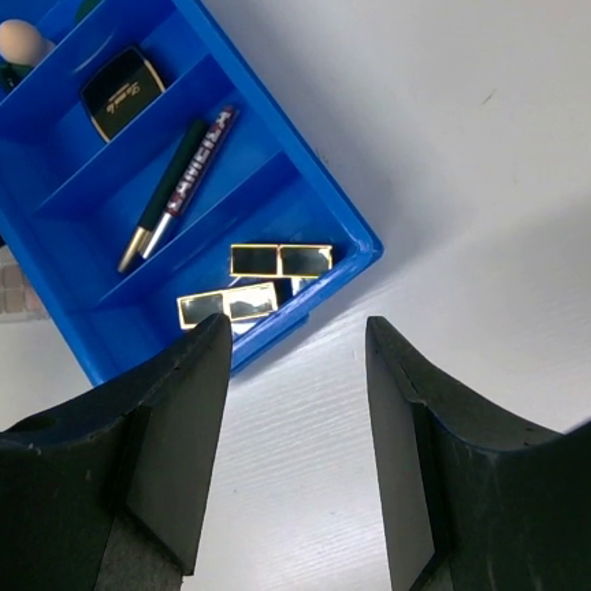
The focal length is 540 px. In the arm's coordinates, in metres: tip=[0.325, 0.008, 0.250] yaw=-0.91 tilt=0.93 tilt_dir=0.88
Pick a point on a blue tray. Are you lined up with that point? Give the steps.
Blue tray: pixel (63, 193)
Where the gripper would land, going straight down: (404, 294)
Offset right in the image ~ -0.231 m
Offset up in the image ~ 0.069 m
Image right, in the arm's axes = (cos(yaw), sin(yaw)) = (cos(-0.91), sin(-0.91)) = (0.614, -0.790)
Image up, in the arm's axes = (-sin(yaw), cos(yaw)) = (0.790, 0.614)
Move = offset right * image right + offset up * image up = -0.231 * (0.614, -0.790) + 0.069 * (0.790, 0.614) = (-0.087, 0.225) m
Goal = tip + move = (0.325, 0.008) + (-0.087, 0.225) = (0.238, 0.233) m
Length of the move = sqrt((-0.087)**2 + 0.225**2) = 0.241 m
Lined up (within 0.02 m)? 0.241 >= 0.02, so no
